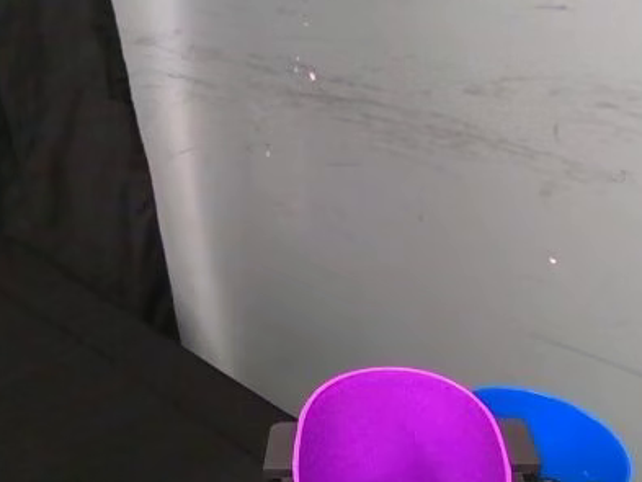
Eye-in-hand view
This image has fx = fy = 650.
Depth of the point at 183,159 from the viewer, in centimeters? 101.1 cm
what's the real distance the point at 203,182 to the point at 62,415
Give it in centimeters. 54.5 cm
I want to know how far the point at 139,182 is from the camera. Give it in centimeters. 93.1 cm
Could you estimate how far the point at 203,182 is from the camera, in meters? 0.998 m
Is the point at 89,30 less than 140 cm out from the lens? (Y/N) Y
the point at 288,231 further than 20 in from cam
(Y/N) Y
